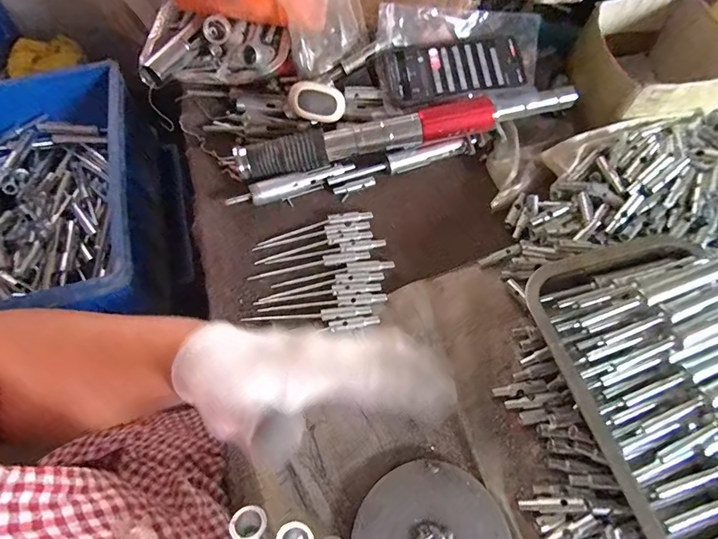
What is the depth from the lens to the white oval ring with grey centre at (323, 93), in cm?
48.5
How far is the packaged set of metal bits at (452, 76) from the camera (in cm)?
49.7
